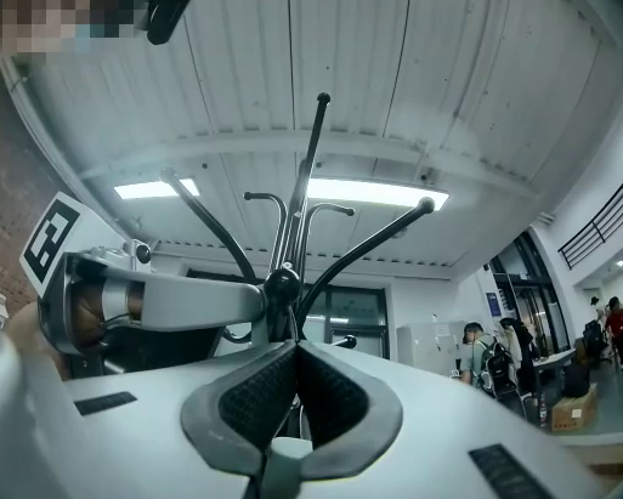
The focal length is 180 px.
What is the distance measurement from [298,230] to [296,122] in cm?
144.7

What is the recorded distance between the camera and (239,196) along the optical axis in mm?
1996

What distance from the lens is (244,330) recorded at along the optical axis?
8.840 ft

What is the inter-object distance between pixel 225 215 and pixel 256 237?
0.58 metres

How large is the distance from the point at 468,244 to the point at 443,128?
6.448ft

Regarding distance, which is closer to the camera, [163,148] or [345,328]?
[163,148]

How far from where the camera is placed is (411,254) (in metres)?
2.70

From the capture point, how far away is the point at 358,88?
1064 mm

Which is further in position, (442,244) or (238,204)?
(442,244)

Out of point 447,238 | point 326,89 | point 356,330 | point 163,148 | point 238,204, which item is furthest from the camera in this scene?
point 356,330

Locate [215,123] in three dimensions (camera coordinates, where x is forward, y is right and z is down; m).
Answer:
(1.282, -0.814, -1.105)

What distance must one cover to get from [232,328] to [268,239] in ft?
5.17

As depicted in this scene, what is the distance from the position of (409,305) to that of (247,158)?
2951 mm

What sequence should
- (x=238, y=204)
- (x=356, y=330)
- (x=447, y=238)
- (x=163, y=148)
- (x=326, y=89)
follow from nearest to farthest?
(x=326, y=89) < (x=163, y=148) < (x=238, y=204) < (x=447, y=238) < (x=356, y=330)

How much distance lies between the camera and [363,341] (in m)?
2.70

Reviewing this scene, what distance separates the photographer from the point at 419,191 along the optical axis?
131.4 cm

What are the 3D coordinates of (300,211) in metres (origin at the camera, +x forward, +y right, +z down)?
(0.284, -0.017, -0.059)

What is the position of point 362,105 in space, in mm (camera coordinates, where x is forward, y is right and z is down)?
(1162, 401, -1086)

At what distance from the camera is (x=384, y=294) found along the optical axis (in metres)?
3.06

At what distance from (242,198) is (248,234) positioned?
0.72 m

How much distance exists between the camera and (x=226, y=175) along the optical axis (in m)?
1.76

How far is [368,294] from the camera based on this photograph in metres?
3.14

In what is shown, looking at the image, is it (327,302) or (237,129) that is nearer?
(237,129)
